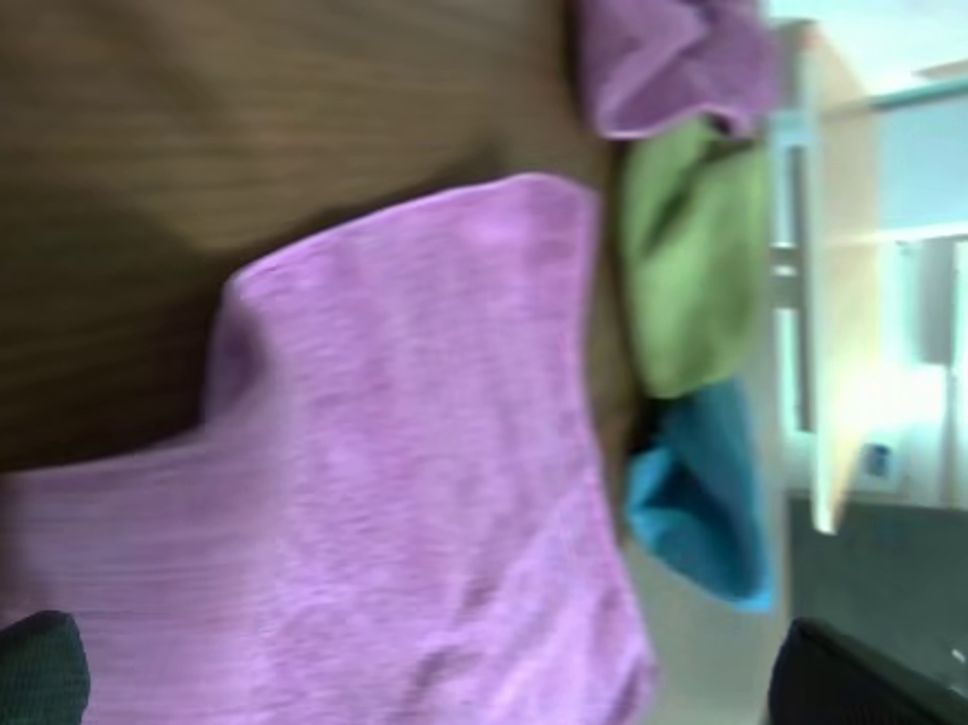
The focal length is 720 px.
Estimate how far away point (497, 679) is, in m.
0.29
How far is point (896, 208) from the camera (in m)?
2.50
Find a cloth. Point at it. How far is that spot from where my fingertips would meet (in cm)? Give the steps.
Where the fingertips would meet: at (414, 652), depth ~ 9.5 cm
Cloth: at (693, 492), depth ~ 41.6 cm
Forward = object depth - fingertip depth = 41.6 - 9.5 = 32.1 cm
Right of the fingertips ~ 15.9 cm
Down from the fingertips ~ 2.1 cm
Straight-line distance = sqrt(forward**2 + right**2 + down**2) = sqrt(32.1**2 + 15.9**2 + 2.1**2) = 35.9 cm
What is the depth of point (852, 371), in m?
1.57
